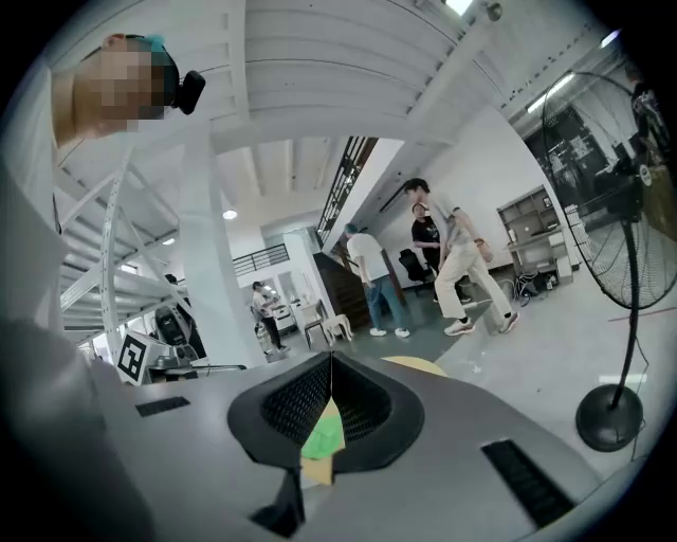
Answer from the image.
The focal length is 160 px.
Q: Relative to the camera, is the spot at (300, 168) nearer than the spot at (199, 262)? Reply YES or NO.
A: NO
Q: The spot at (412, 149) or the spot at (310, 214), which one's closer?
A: The closer one is the spot at (412, 149).
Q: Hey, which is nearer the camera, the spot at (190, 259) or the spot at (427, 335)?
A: The spot at (190, 259) is closer.
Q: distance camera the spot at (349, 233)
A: The spot at (349, 233) sits about 2.25 metres away.
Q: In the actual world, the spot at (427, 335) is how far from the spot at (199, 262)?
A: The distance is about 2.16 metres.
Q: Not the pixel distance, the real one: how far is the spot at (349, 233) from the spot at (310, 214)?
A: Around 5.60 metres, point to point.
